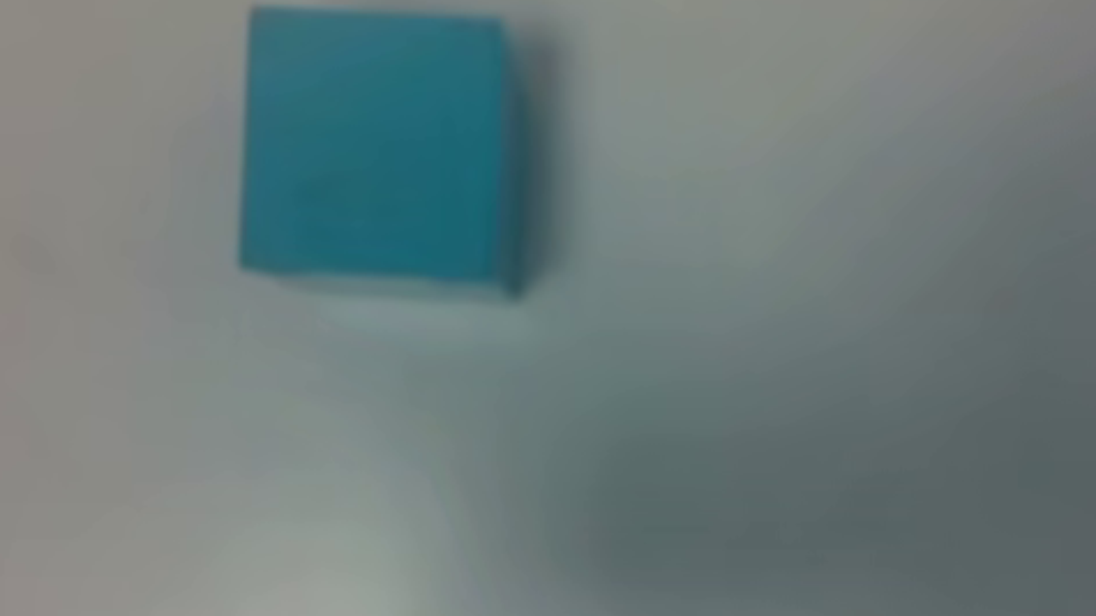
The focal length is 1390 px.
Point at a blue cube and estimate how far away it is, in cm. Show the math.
Location: (384, 148)
Endpoints: (381, 280), (392, 12)
Span in the image = √((392 - 381)² + (280 - 12)²) = 268 px
Actual span ≈ 4.1 cm
Distance from the camera = focal length · actual span / span in the image = 1390 · 4.1 / 268 = 21.3 cm
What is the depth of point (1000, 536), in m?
0.23
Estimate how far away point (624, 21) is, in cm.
24.3
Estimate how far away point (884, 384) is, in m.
0.24
